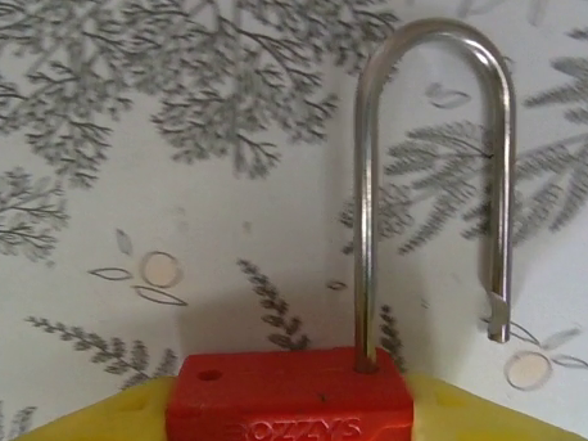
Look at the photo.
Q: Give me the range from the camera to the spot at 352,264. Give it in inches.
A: 3.7 in
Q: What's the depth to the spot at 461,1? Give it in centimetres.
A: 8.7 cm
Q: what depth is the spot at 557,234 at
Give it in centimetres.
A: 9.3 cm
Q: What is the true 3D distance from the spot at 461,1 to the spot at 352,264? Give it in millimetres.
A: 50 mm
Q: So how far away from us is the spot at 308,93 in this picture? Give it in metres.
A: 0.089 m
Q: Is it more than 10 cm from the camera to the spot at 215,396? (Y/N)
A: N
